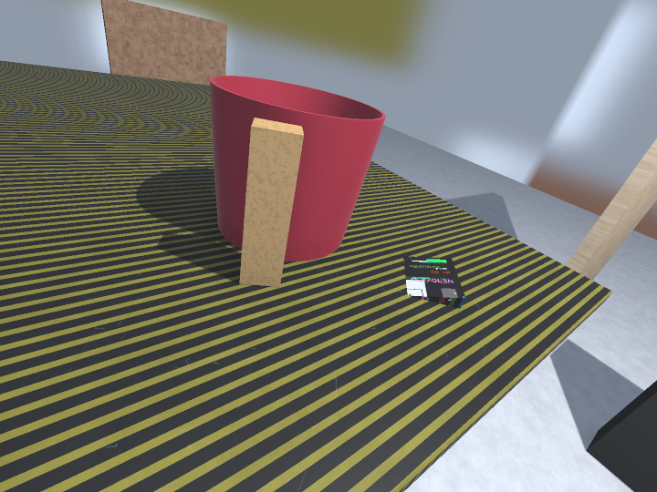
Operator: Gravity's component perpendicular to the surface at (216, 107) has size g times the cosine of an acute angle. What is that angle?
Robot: 87°
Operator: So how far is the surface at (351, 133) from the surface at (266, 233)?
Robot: 15 cm
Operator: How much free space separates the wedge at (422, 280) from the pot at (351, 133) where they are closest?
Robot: 10 cm
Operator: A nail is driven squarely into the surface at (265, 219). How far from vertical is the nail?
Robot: 90°
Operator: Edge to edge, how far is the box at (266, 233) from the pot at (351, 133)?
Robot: 1 cm
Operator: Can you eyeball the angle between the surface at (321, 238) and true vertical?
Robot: 5°
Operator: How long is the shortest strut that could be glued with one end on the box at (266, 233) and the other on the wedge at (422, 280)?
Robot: 17 cm
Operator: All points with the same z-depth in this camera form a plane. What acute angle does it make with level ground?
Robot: 59°
